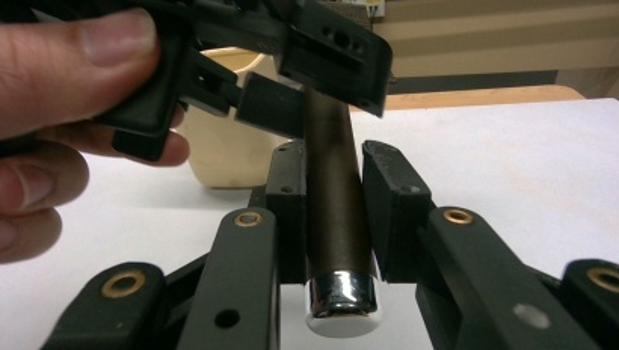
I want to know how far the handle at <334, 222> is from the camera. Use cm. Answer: 8.5 cm from the camera.
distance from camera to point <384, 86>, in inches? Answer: It's about 4.2 in away.
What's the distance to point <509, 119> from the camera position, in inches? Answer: 13.9 in or so.
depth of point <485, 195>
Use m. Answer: 0.257 m or so.
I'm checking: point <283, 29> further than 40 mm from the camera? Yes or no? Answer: yes
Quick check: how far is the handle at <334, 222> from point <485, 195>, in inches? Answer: Roughly 8.5 in in a straight line.
